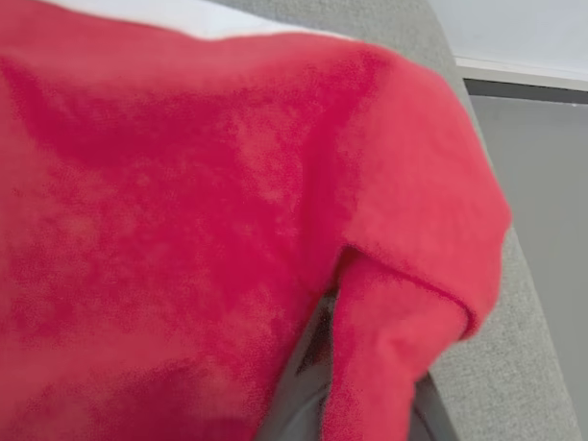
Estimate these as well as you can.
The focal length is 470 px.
Question: how far away is the point at [582, 272] from the camera in this shot
Give it in cm. Use a full sentence.
Answer: The distance between the lens and the point at [582, 272] is 67.7 centimeters.

Question: Which of these is closer to the viewer: the point at [576, 360] or the point at [582, 183]? Use a full sentence.
Answer: Between the point at [582, 183] and the point at [576, 360], the nearer to the camera turns out to be the point at [576, 360].

Question: I need to know which is nearer the camera, the point at [506, 125] or the point at [479, 12]. Use a full sentence.
Answer: Between the point at [506, 125] and the point at [479, 12], the one closer to the camera is the point at [479, 12].

